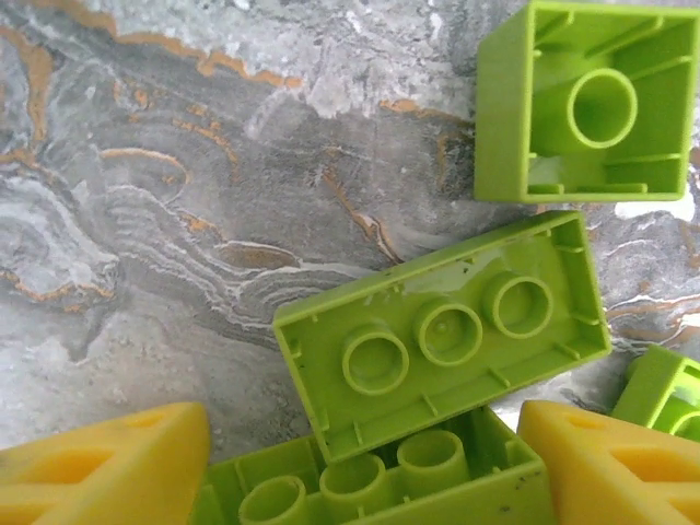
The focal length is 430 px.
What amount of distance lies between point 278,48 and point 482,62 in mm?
41

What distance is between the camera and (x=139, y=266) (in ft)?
0.284

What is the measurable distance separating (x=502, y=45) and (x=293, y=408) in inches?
3.33

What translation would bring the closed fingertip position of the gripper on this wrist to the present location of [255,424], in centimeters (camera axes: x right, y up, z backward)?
(-2.4, -0.1, -0.3)

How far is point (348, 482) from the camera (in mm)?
84

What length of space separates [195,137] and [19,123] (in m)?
0.032

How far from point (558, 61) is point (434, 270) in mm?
50

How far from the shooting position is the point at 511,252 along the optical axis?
0.087 m

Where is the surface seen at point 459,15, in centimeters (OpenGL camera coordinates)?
(2.2, 5.1, -8.8)

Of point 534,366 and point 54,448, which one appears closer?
point 54,448

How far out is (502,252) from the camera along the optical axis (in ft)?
0.285

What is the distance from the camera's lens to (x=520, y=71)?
0.070 meters

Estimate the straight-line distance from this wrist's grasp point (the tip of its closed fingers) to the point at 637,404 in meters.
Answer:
0.064

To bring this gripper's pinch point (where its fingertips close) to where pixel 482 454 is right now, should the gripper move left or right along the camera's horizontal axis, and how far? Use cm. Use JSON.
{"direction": "right", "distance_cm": 2.5}

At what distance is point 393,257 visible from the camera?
0.094m

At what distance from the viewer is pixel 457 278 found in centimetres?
8.7

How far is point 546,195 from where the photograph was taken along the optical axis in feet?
0.237

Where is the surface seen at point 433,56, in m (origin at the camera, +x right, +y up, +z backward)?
(0.016, 0.043, -0.089)

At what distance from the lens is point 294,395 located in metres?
0.096

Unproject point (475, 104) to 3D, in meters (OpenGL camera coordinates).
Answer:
(0.026, 0.034, -0.091)

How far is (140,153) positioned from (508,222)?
7.9cm

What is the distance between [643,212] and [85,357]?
129mm

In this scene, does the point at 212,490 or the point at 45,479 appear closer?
the point at 45,479
